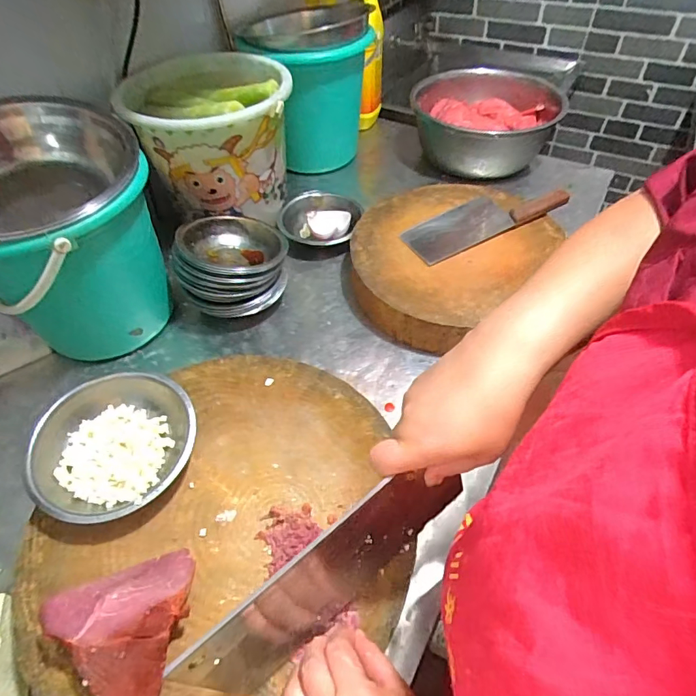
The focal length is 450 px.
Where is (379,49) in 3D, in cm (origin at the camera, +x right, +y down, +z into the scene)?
(6.6, -62.5, 93.5)

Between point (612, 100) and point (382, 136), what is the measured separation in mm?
831

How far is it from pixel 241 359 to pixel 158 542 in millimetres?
224

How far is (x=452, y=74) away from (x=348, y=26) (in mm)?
324

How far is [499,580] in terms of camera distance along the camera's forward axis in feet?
0.737

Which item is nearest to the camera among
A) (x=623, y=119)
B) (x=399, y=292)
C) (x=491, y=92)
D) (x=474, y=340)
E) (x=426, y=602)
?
(x=474, y=340)

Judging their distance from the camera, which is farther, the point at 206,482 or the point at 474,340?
the point at 206,482

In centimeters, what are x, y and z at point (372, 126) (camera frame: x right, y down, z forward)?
(6.1, -55.2, 111.4)

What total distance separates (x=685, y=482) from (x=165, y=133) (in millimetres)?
752

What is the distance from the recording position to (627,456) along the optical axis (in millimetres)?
187

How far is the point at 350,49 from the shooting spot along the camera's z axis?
32.39 inches

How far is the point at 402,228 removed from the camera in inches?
31.00

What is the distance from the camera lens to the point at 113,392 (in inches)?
19.62

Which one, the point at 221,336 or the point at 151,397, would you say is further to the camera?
the point at 221,336

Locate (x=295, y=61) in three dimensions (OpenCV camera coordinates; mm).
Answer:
(-94, -512, 797)

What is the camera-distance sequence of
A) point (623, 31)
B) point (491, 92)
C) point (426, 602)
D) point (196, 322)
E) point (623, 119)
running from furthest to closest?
point (623, 119) > point (623, 31) > point (491, 92) > point (196, 322) > point (426, 602)

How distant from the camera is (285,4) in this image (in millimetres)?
1204

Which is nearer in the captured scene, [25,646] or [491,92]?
[25,646]

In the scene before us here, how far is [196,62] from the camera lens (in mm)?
786

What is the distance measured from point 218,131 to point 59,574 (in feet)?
1.967

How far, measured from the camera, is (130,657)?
0.342m

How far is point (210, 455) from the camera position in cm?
49.7

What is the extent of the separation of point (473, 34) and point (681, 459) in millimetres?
1673
